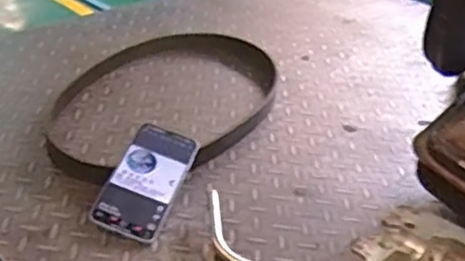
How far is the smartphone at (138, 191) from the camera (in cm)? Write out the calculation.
Edge pixels: (170, 130), (117, 233)
Actual size parallel to the image plane ≈ 13.6 cm
Size in pixels = √((170 − 117)² + (233 − 130)²) = 116 px
Focal length ≈ 660 px
Distance from the camera = focal length × actual size / size in pixels = 660 × 13.6 / 116 = 77.4 cm
